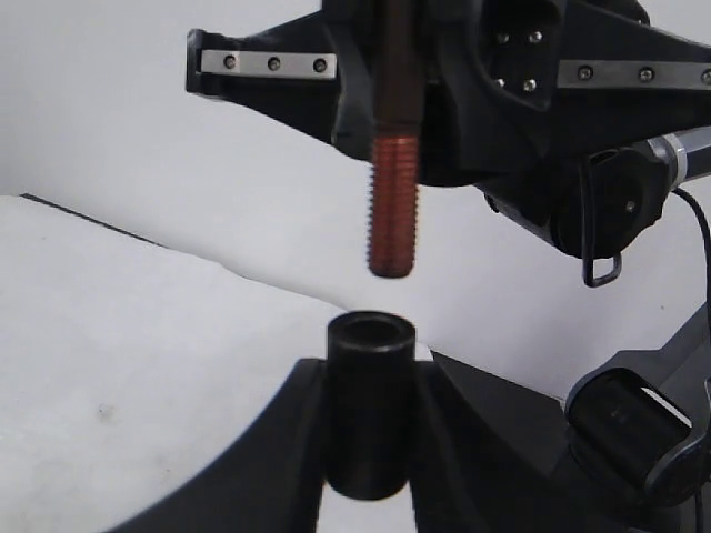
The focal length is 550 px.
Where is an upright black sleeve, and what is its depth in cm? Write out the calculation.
Position in the image: (369, 416)
Edge pixels: (371, 311), (371, 500)
Size in pixels = 500 - 311 = 189 px
Actual size: about 3.5 cm
Distance from the camera = focal length * actual size / size in pixels = 550 * 3.5 / 189 = 10.2 cm
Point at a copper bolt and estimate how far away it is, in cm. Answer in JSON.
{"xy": [391, 212], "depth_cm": 10.2}
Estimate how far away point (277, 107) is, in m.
0.178
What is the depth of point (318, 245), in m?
0.718
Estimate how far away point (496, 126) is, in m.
0.133
